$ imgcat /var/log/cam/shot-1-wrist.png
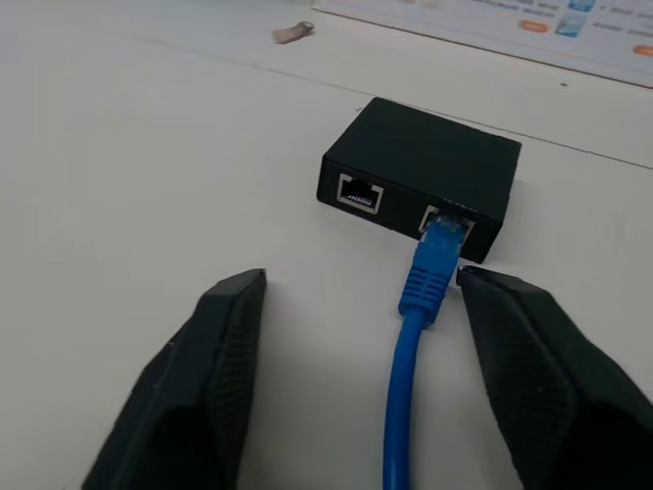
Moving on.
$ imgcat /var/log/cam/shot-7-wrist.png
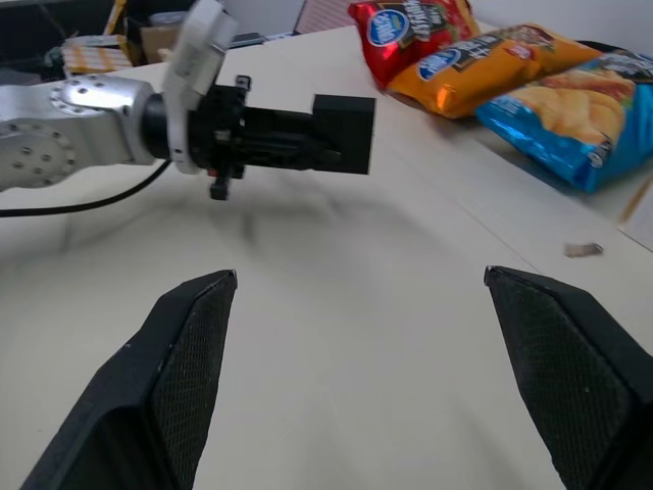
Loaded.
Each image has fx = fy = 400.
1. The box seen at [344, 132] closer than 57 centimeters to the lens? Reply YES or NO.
YES
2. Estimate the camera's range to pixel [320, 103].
26.7 centimeters
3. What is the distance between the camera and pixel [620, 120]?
33.0 centimeters
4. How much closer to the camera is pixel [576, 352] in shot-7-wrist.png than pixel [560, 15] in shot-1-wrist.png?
14.0 centimeters
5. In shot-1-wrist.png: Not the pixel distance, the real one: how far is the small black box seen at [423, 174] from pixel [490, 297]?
4.5 centimeters
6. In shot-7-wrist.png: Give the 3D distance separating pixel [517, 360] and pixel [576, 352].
2.1 centimeters
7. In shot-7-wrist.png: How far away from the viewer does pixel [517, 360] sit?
8.8 centimeters
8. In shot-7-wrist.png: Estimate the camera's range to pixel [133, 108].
26.2 centimeters
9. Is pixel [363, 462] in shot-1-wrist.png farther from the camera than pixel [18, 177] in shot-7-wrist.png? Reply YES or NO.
NO
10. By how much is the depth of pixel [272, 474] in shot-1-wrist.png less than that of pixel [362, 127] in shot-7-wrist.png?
19.0 centimeters
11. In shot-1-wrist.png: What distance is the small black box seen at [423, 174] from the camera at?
11.7 centimeters
